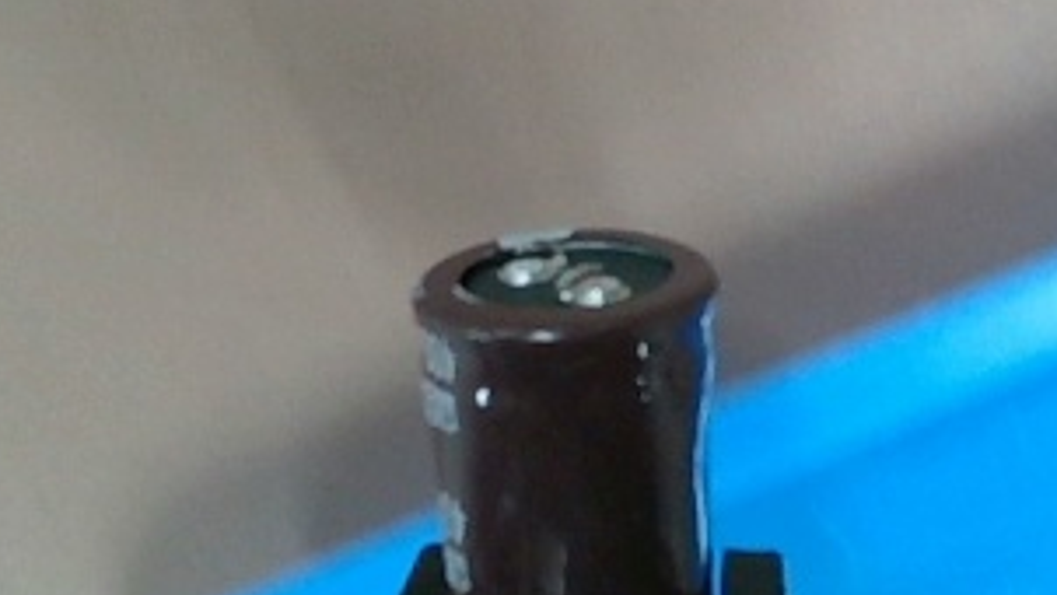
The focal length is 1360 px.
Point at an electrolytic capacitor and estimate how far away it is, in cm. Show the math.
Pixel: (568, 551)
Endpoints: (446, 562), (712, 557)
Span in pixels = sqrt((712 - 446)**2 + (562 - 557)**2) = 266 px
True span ~ 2.6 cm
Depth = focal length * true span / span in pixels = 1360 * 2.6 / 266 = 13.3 cm
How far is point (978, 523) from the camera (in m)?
0.233
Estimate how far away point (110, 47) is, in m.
0.230
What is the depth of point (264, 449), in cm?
24.8
